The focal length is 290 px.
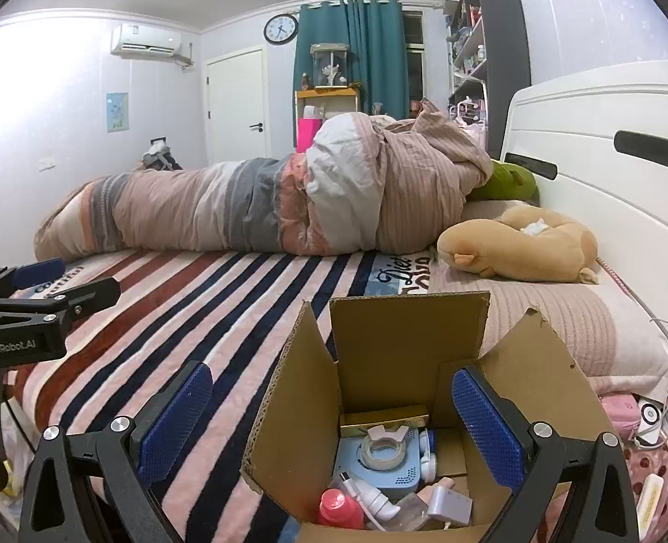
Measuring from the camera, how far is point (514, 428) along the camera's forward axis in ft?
0.20

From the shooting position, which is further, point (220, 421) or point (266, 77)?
point (266, 77)

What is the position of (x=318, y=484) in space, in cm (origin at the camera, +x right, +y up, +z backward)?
(-1.1, -15.9, -17.1)

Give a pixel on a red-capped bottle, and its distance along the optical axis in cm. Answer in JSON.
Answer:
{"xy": [340, 509], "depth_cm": 12.5}

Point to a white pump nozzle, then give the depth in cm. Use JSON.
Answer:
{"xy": [376, 498], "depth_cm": 17.1}

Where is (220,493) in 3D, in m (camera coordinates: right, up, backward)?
(-0.115, -0.225, -0.209)

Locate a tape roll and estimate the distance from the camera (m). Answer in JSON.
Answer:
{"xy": [384, 448], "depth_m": 0.232}

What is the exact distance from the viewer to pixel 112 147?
6.206ft

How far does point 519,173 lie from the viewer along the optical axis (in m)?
0.71

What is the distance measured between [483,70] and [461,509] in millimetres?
1823

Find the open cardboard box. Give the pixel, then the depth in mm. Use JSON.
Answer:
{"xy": [404, 353], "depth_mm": 237}

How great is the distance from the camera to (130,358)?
0.38m

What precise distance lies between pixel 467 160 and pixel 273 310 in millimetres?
571

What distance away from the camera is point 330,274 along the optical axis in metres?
0.65

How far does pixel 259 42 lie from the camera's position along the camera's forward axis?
2482 millimetres

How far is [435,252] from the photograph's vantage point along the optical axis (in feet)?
2.29

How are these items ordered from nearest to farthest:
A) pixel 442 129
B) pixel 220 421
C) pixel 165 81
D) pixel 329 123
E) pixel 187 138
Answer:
pixel 220 421, pixel 442 129, pixel 329 123, pixel 165 81, pixel 187 138

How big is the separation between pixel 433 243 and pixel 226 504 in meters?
0.72

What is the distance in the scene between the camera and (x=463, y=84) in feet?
5.40

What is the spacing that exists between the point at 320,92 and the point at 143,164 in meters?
1.84

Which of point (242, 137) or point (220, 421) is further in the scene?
point (242, 137)
